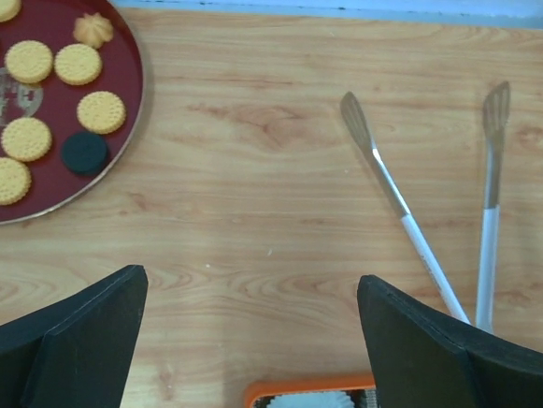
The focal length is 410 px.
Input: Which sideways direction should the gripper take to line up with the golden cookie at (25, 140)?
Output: left
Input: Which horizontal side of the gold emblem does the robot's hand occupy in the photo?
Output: right
